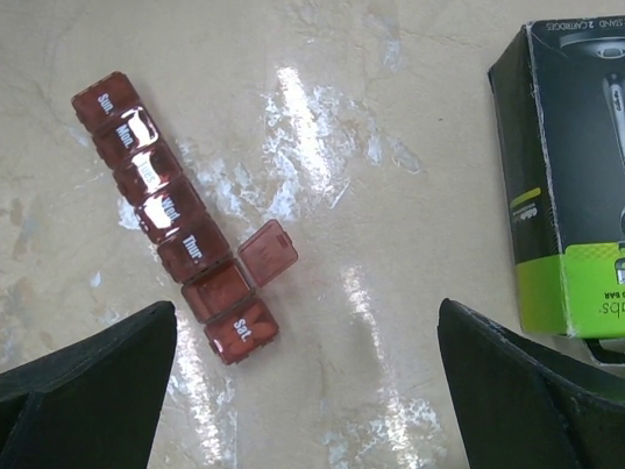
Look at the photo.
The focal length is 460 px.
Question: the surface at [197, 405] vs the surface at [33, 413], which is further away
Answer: The surface at [197, 405]

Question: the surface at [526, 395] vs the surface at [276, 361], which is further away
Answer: The surface at [276, 361]

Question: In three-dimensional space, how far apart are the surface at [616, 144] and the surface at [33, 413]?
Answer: 29 cm

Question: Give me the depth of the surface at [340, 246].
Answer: 30 cm

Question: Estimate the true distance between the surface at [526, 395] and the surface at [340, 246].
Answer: 21 cm

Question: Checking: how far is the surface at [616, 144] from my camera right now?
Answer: 26 cm

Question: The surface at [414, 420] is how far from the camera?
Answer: 28 cm

